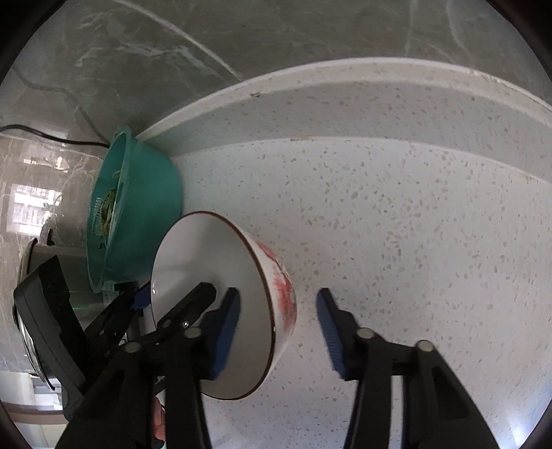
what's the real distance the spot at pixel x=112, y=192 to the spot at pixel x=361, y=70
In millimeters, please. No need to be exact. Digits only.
331
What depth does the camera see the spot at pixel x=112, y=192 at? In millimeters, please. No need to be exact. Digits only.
239
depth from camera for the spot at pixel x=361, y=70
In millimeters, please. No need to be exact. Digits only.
73
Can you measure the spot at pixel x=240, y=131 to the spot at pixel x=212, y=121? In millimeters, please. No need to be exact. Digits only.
26
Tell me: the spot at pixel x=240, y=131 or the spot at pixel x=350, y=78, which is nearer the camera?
spot at pixel x=350, y=78
